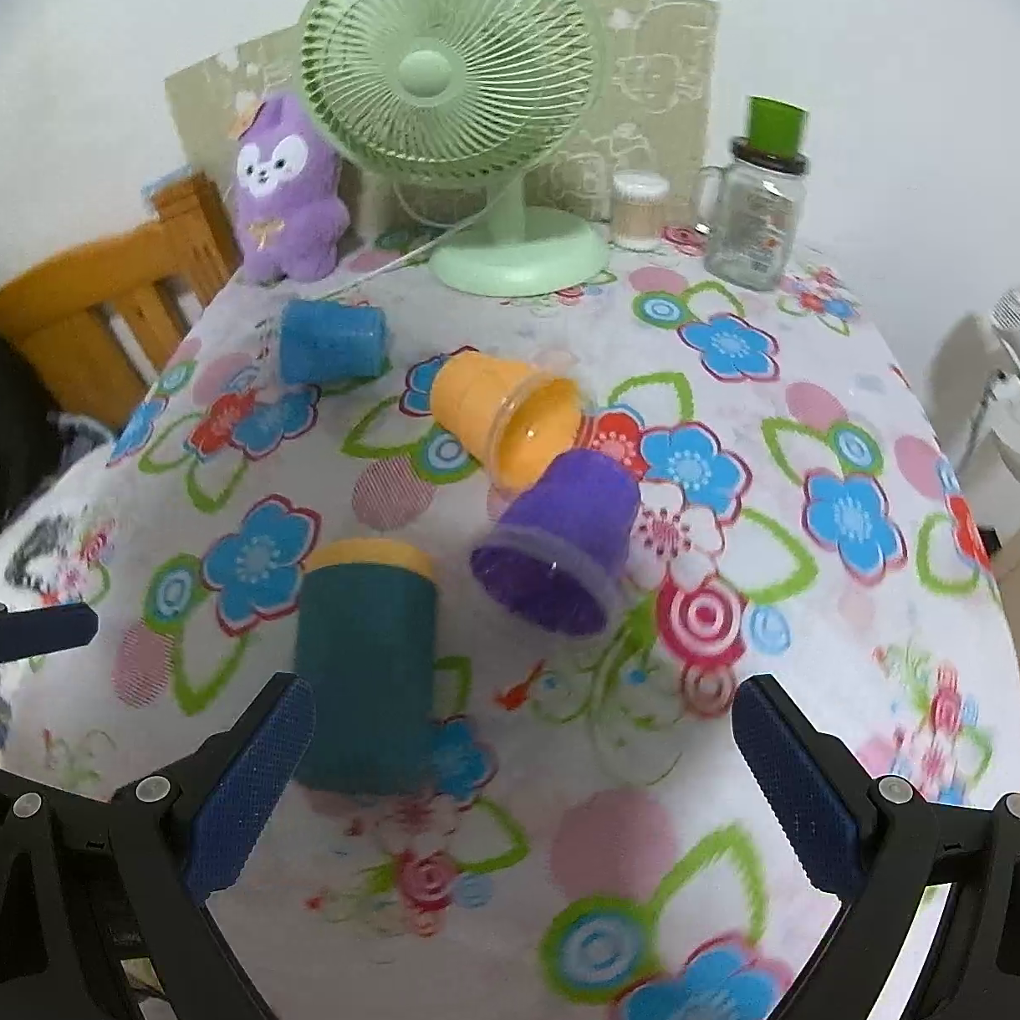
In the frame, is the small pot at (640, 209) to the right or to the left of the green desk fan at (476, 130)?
right

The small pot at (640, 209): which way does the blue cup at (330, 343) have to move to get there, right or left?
right

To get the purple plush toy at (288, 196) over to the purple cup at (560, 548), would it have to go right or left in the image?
right

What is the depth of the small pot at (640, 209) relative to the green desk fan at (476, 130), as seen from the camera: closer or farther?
farther

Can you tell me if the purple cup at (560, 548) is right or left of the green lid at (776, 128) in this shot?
left

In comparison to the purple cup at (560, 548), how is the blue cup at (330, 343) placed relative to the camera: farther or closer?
farther

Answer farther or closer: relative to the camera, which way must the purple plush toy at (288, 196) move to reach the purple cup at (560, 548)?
closer

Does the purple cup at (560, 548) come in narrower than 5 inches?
Yes.

